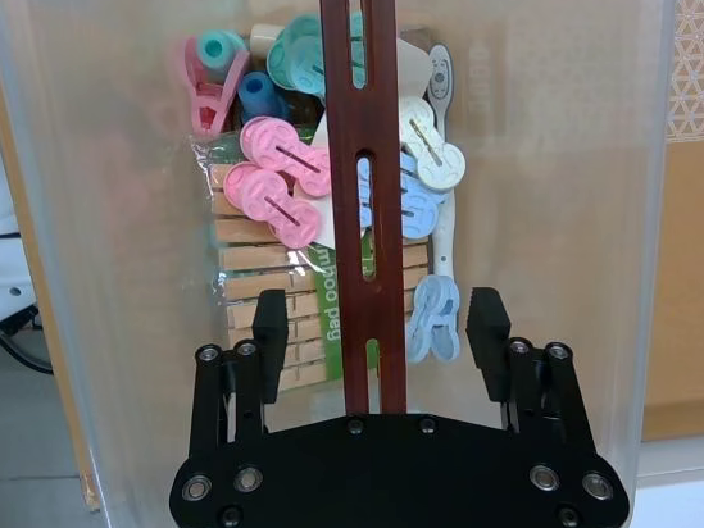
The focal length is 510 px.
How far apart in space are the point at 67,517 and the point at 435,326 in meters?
0.935

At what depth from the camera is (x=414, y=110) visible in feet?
0.848

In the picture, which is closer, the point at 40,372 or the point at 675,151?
the point at 675,151

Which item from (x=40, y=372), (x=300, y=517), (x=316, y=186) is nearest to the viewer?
(x=300, y=517)

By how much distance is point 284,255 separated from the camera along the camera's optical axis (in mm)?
272

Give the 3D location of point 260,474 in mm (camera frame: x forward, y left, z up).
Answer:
(112, 20, -47)

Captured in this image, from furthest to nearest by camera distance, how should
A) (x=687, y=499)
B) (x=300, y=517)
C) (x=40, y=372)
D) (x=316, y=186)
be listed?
(x=40, y=372) > (x=687, y=499) > (x=316, y=186) > (x=300, y=517)

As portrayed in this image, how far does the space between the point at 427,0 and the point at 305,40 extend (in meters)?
0.098

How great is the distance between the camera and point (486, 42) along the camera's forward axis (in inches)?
11.56

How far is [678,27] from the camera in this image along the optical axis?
0.996 ft

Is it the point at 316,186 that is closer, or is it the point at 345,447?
the point at 345,447

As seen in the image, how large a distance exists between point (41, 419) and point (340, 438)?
3.089ft

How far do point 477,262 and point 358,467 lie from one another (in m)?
0.241

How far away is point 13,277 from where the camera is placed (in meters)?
0.445

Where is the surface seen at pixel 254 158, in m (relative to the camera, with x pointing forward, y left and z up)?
(0.241, 0.047, 0.051)

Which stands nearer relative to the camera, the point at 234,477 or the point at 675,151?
the point at 234,477

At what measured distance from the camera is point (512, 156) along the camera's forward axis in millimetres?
311

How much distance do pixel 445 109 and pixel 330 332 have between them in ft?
0.472

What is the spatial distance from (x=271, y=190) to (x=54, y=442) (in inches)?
34.15

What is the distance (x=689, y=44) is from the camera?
30.6 cm

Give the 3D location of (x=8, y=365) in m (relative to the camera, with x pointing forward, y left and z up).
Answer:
(0.831, 0.578, -0.171)

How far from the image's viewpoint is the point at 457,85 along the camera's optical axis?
0.990 ft

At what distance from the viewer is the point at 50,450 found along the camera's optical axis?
0.876 meters
